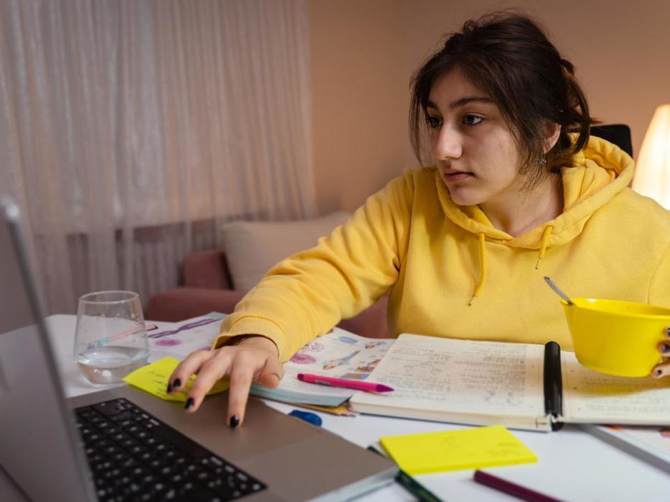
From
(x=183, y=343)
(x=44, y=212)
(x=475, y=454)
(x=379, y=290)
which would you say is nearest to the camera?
(x=475, y=454)

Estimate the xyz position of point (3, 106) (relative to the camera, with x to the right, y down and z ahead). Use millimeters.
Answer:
(-994, -433, 2039)

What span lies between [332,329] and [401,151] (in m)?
2.99

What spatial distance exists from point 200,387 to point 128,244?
182cm

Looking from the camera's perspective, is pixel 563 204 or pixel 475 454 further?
pixel 563 204

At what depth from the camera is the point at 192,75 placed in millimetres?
2701

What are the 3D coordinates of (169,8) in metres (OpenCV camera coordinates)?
(-0.63, -0.93, 2.60)

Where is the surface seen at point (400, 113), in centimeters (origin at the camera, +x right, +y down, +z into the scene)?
(38, -81, 403)

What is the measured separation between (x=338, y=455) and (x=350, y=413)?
153 millimetres

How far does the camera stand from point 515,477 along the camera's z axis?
64 cm

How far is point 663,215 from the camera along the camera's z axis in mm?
1165

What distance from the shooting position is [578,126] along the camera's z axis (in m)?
1.29

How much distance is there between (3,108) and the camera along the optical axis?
6.69ft

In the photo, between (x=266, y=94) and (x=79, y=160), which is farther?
(x=266, y=94)

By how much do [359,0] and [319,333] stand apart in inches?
116

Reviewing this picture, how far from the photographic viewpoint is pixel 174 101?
2.64m

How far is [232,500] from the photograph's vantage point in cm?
56

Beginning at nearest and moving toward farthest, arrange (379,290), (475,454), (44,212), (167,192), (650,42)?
(475,454)
(379,290)
(44,212)
(167,192)
(650,42)

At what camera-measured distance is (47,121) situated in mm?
2196

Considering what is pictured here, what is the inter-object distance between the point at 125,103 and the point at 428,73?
153cm

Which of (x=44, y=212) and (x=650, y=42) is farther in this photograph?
(x=650, y=42)

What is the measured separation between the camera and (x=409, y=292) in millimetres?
1241

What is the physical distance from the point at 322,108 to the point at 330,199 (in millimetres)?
474
